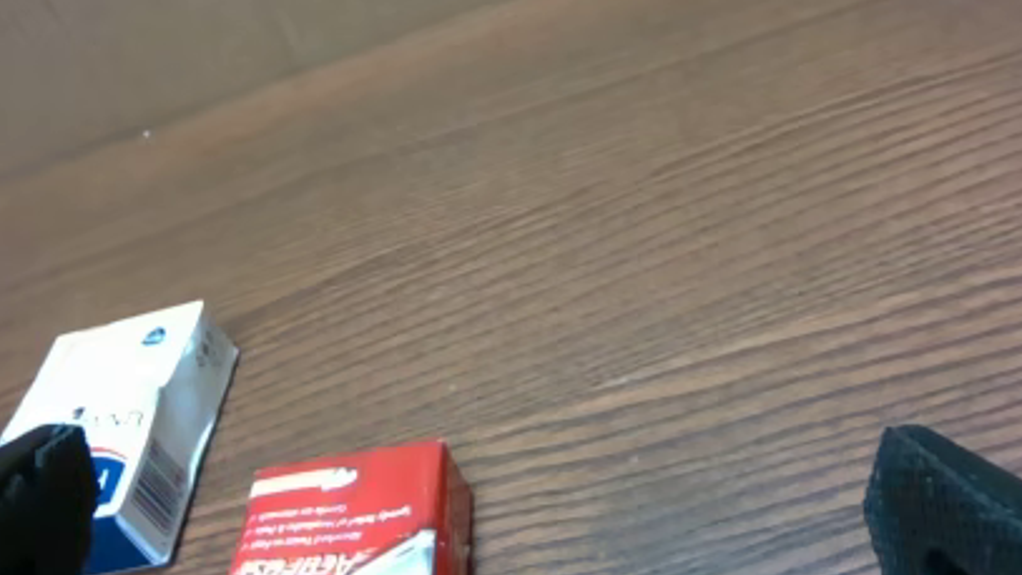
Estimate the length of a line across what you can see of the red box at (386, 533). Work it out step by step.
Physical size ≈ 7.4 cm
Edges: (242, 533), (470, 533)
Size in the image = 470 − 242 = 228 px
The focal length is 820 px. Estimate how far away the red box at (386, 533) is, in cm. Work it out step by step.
Depth = focal length × physical size / size in the image = 820 × 7.4 / 228 = 26.6 cm
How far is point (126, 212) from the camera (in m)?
0.535
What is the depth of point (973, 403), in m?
0.254
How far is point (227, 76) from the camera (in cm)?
63.0
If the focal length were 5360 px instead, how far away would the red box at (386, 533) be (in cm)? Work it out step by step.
Depth = focal length × physical size / size in the image = 5360 × 7.4 / 228 = 174.0 cm
